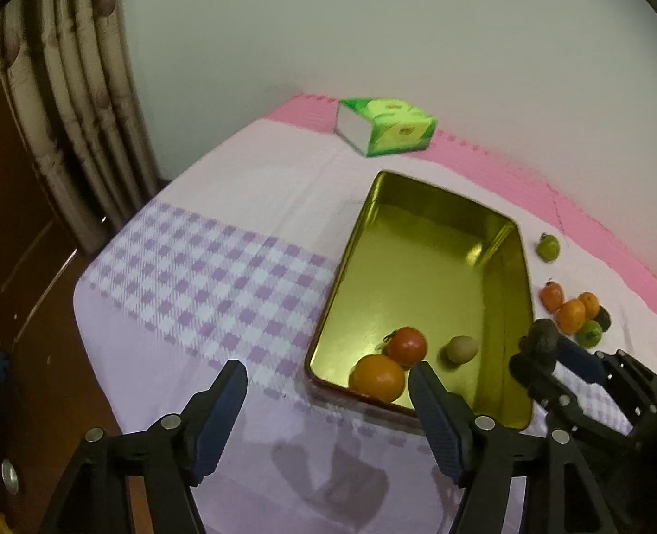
Could you estimate how far the point at (x=240, y=355) is from the camera?

0.208 m

Not the pixel distance, the real one: how far is the point at (x=416, y=63) from the point at (x=175, y=130)?

0.746 m

Based on this photo, what's the distance between the point at (x=138, y=156) and the point at (x=240, y=355)?

0.991 m

How far is the point at (x=231, y=213) from me, looking through this camera?

0.297 m

Please report how much more distance separates the camera from the point at (x=175, y=130) than from the point at (x=416, y=63).

0.351 m

